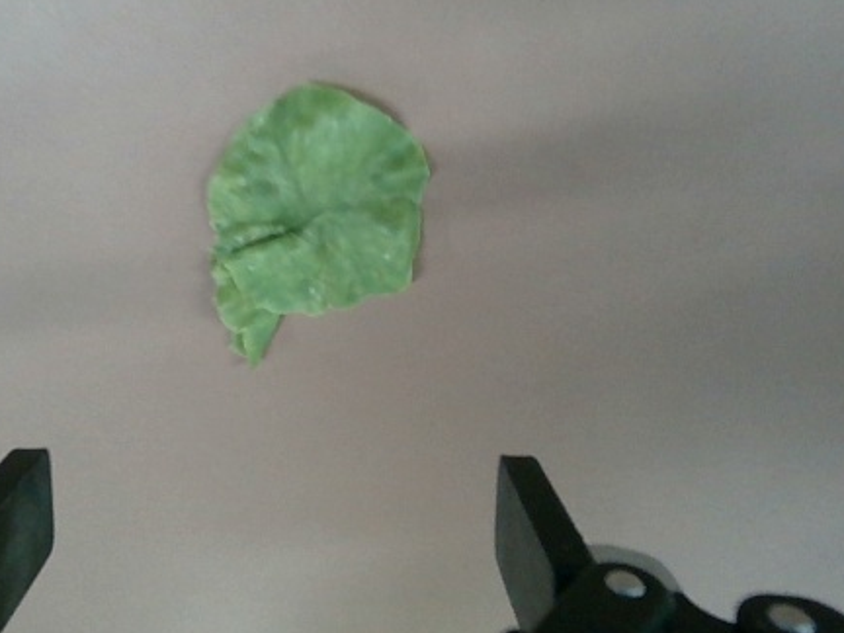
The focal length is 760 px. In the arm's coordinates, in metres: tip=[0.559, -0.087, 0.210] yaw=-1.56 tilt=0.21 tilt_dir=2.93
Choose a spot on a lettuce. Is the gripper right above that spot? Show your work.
Lettuce: at (319, 217)
Where the gripper would land: (321, 212)
Offset right in the image ≈ -0.001 m
Offset up in the image ≈ -0.003 m
Image right, in the arm's axes = (cos(yaw), sin(yaw)) = (cos(-1.56), sin(-1.56)) = (0.011, -1.000)
Image up, in the arm's axes = (-sin(yaw), cos(yaw)) = (1.000, 0.011)
Move = offset right × image right + offset up × image up = -0.001 × (0.011, -1.000) + (-0.003) × (1.000, 0.011) = (-0.003, 0.001) m
New position = tip + move = (0.559, -0.087) + (-0.003, 0.001) = (0.556, -0.086) m
Length of the move = √((-0.003)² + 0.001²) = 0.003 m
Lined up (within 0.02 m)? 0.003 < 0.02, so yes
